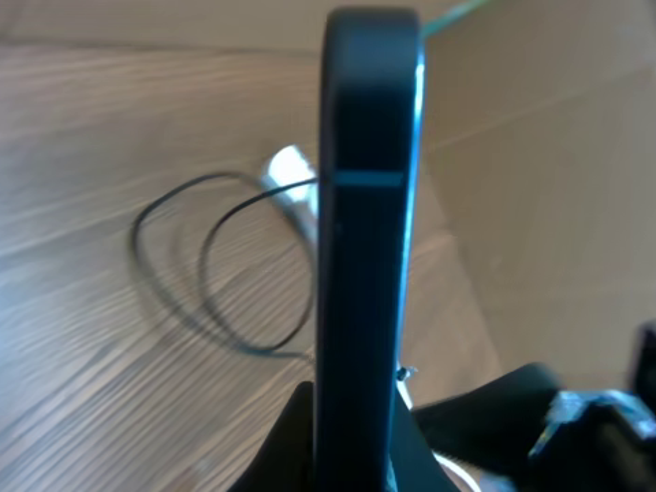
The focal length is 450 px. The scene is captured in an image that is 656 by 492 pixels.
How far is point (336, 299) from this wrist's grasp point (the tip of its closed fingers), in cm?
5.1

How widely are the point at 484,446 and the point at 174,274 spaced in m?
0.311

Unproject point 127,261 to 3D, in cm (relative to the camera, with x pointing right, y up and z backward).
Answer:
(-17.7, -1.4, -39.2)

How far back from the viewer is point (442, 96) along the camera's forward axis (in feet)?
3.013

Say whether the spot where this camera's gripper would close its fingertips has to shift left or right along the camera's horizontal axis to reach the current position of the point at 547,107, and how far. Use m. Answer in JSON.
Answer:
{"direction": "right", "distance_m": 0.408}

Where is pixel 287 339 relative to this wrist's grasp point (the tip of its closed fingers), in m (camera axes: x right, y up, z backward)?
(-0.046, -0.075, -0.423)

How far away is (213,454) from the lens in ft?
1.344

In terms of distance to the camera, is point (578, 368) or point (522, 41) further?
point (578, 368)

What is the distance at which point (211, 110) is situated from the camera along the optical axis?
0.513m

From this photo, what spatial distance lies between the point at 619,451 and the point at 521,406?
0.139 ft

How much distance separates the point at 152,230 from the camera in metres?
0.418

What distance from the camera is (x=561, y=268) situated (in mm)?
892

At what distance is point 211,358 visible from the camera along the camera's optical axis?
433mm

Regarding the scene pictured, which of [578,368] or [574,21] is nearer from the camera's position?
[574,21]

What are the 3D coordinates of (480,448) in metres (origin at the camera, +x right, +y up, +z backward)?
(0.077, -0.103, -0.223)

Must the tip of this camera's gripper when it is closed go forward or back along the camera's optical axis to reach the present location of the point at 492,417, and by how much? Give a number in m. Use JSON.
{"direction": "forward", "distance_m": 0.123}

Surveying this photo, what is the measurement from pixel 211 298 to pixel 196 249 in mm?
52

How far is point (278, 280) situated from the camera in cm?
52.9

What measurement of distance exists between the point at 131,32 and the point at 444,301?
686 millimetres

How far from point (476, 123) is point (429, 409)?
0.800 meters

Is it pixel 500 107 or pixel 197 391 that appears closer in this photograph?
pixel 197 391

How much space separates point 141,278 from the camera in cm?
39.8

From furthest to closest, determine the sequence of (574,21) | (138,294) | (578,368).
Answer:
1. (578,368)
2. (574,21)
3. (138,294)

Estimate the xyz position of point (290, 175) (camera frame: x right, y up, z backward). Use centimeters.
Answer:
(-4.7, 8.8, -55.5)

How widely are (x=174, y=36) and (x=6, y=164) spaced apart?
229 millimetres

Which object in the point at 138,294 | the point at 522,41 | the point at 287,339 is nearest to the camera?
the point at 138,294

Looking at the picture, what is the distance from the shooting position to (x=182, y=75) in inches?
19.33
